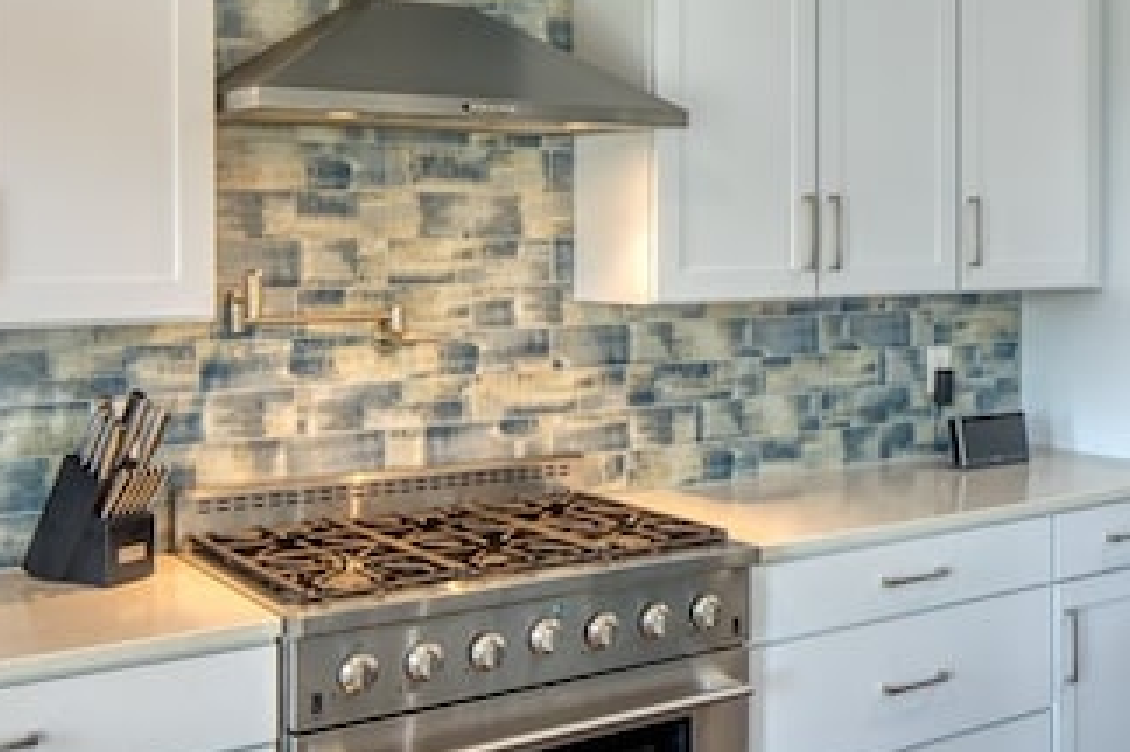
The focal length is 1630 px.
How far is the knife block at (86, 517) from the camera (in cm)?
265.6
